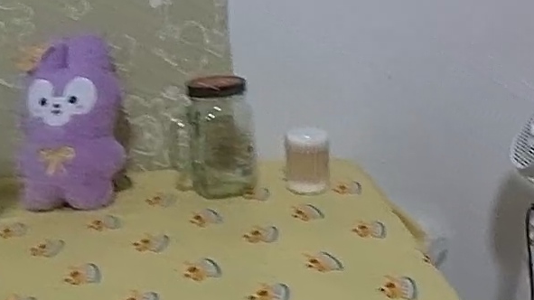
### Which side of the frame, left or right, holds the purple plush? Answer in JSON.
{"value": "left"}

### Pushing the purple plush from its left side in the image, would it travel toward the middle or the edge of the photo? Answer in JSON.
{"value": "the middle"}

